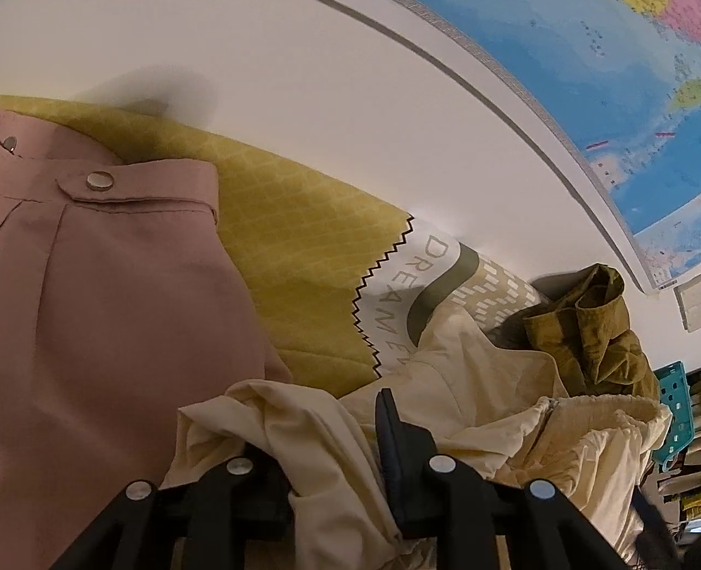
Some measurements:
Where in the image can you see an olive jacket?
(593, 336)
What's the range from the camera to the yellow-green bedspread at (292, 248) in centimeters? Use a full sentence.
The yellow-green bedspread at (292, 248) has a depth from the camera of 19.8 centimeters.
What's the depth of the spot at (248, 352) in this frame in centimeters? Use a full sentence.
The estimated depth of the spot at (248, 352) from the camera is 13.3 centimeters.
